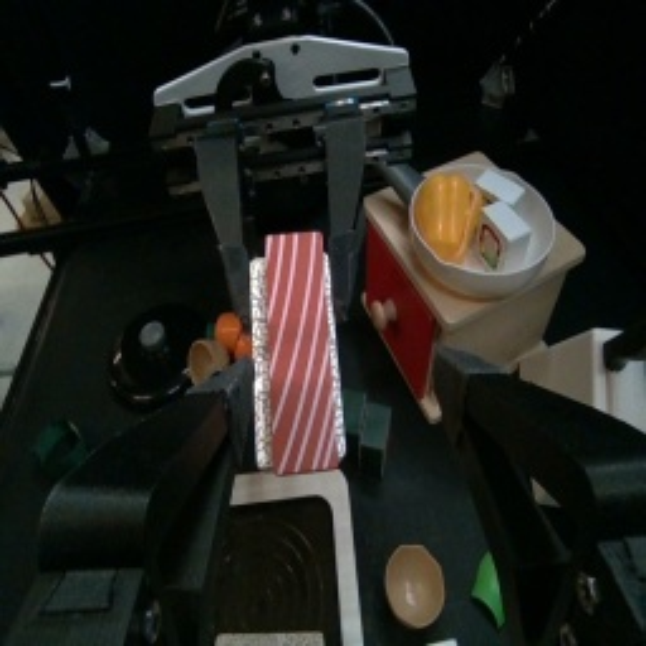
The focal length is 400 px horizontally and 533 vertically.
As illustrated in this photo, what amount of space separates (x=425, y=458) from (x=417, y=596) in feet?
0.338

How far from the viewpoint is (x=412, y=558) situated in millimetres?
303

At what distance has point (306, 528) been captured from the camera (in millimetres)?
316

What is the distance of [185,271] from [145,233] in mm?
114

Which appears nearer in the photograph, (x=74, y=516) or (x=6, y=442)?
(x=74, y=516)

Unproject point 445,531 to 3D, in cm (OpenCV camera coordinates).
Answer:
(10.2, 13.4, 33.6)

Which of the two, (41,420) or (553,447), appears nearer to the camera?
(553,447)

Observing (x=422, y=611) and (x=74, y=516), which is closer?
(x=74, y=516)

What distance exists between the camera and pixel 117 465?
0.263 feet

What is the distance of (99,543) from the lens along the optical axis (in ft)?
0.228

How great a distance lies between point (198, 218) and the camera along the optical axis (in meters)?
0.638

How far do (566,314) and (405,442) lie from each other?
245 millimetres

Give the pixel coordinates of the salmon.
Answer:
(299, 341)

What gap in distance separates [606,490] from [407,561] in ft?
0.852

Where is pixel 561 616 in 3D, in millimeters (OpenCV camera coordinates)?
(50, 47, 82)

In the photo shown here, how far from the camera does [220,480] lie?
116 mm

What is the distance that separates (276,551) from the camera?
0.306 meters

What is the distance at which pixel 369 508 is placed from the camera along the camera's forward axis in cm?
34.9
